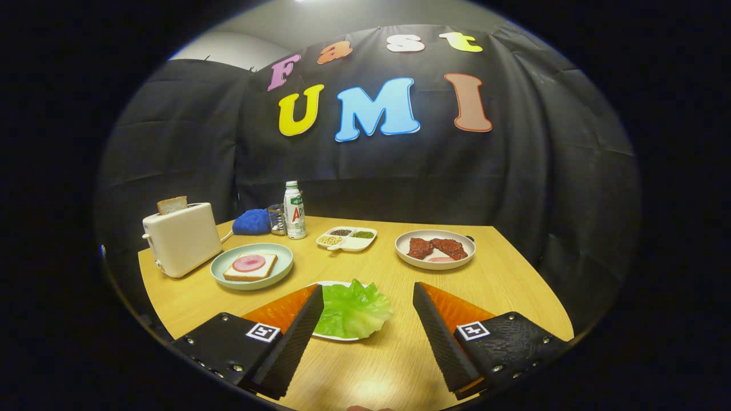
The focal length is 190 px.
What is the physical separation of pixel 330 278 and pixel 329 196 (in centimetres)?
50.3

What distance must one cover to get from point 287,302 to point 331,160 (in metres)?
0.732

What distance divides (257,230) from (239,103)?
3.885 ft

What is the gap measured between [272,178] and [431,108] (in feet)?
2.797

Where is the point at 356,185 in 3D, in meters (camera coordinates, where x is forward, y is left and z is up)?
(0.735, 0.060, 0.123)

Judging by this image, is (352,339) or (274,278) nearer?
(352,339)

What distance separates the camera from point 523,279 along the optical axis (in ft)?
0.862

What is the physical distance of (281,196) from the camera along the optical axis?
88.4 centimetres

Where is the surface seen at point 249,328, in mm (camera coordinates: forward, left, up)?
(59, 60, -66)

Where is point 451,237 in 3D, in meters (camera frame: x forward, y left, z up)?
(0.482, -0.221, -0.079)

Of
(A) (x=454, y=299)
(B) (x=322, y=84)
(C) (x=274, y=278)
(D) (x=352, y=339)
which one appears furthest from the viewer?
(B) (x=322, y=84)

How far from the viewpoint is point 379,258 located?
44.7 centimetres

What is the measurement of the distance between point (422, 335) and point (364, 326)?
0.263 feet

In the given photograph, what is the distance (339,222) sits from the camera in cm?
75.2

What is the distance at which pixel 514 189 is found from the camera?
0.524m

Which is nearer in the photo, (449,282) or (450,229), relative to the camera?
(449,282)

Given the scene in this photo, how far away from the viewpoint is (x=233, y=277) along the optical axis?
0.276 meters

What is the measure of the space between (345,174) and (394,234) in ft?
1.124

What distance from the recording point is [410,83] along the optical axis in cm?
55.8

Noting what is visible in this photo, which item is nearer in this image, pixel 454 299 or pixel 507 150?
pixel 454 299

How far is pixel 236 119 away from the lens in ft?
2.949

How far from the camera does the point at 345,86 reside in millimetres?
659

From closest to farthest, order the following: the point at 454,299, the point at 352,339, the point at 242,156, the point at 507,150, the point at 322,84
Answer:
the point at 454,299 < the point at 352,339 < the point at 507,150 < the point at 322,84 < the point at 242,156
